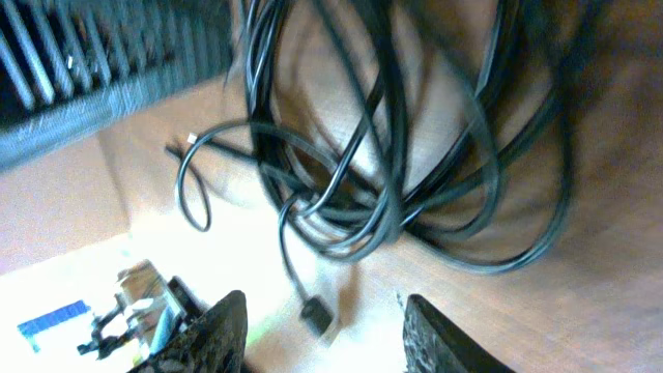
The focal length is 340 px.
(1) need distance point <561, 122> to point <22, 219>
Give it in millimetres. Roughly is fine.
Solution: 891 mm
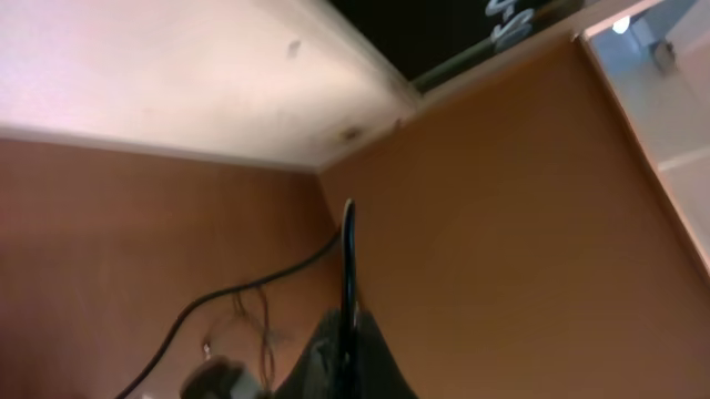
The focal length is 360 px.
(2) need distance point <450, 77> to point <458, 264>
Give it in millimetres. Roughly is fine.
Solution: 518 mm
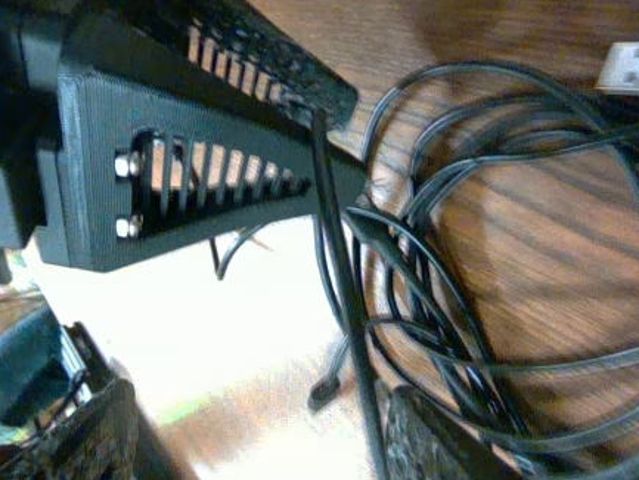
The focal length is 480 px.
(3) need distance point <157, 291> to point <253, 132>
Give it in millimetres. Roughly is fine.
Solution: 288 mm
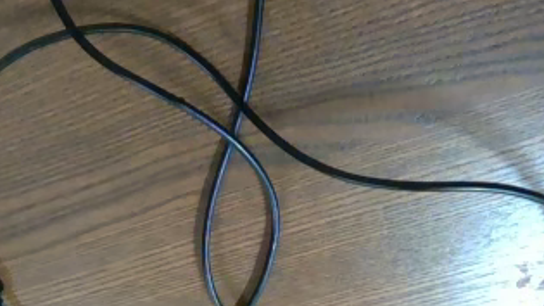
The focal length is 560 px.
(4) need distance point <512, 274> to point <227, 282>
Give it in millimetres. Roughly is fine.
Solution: 126 mm
